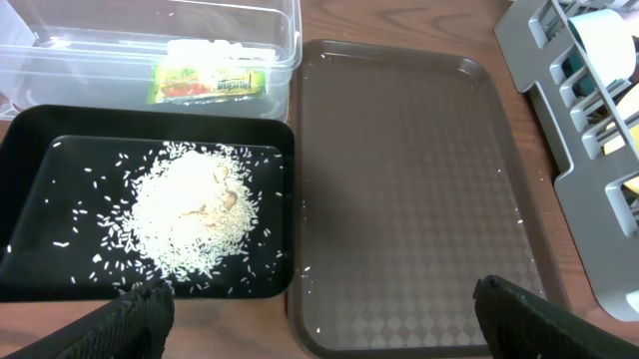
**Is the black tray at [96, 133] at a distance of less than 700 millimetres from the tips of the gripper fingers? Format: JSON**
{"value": true}

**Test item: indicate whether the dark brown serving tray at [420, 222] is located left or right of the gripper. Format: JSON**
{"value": "right"}

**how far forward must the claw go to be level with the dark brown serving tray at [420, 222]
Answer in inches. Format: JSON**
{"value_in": 9.5}

